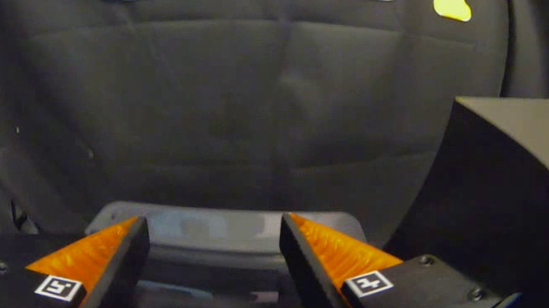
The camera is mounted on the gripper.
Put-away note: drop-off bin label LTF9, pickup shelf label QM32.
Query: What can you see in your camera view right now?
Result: My gripper's two fingers, with orange pads and square black-and-white markers, are in front of a dark, creased sheet-like surface, with a grey rounded object low in the view, a large black shape on the right and a bit of yellow at the top.
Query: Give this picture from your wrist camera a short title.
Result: Gripper facing a dark creased surface
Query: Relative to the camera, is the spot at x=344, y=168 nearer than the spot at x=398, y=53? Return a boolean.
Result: False
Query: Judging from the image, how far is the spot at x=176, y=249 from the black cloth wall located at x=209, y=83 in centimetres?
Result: 40.3
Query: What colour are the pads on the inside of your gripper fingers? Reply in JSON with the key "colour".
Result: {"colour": "orange"}
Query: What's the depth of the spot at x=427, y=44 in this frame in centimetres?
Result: 60.5
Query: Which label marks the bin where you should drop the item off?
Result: LTF9
